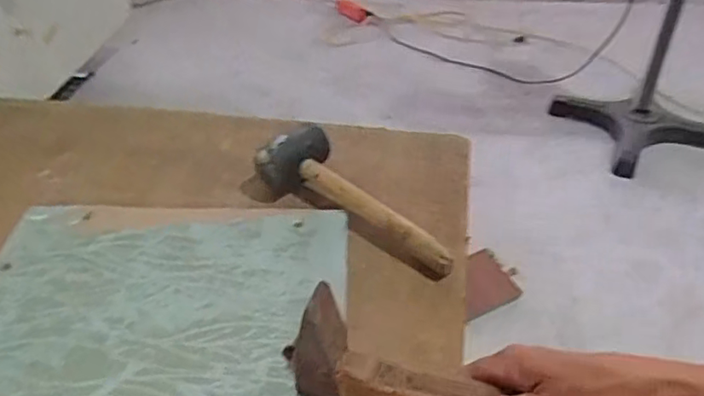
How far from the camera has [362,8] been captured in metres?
2.182

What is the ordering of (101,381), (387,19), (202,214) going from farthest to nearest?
(387,19) → (202,214) → (101,381)

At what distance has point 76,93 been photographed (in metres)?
1.683

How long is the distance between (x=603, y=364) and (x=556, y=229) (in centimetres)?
103.8

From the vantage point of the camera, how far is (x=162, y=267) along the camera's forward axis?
0.564m

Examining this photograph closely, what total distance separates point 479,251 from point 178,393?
0.930 m

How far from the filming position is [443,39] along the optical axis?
201.0 cm

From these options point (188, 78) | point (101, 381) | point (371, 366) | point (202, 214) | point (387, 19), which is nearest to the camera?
point (371, 366)

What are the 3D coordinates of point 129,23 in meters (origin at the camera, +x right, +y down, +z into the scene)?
(-0.696, -0.546, 1.795)

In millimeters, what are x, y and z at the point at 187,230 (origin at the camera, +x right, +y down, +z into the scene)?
(-173, 34, 602)

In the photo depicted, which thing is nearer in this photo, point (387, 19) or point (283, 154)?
point (283, 154)

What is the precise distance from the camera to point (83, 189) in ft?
2.234

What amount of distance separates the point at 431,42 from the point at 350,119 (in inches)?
20.59

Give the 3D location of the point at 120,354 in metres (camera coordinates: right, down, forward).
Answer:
(-0.199, 0.134, 0.492)

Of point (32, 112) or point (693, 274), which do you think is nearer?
point (32, 112)

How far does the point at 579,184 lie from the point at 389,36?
0.872 m

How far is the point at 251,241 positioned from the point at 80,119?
13.56 inches

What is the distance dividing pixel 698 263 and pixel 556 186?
0.375 meters

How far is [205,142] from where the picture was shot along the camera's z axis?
0.740 m

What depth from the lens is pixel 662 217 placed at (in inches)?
51.97

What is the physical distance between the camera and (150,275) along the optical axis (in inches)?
21.93

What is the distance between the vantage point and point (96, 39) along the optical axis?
66.39 inches

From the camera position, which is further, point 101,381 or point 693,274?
point 693,274
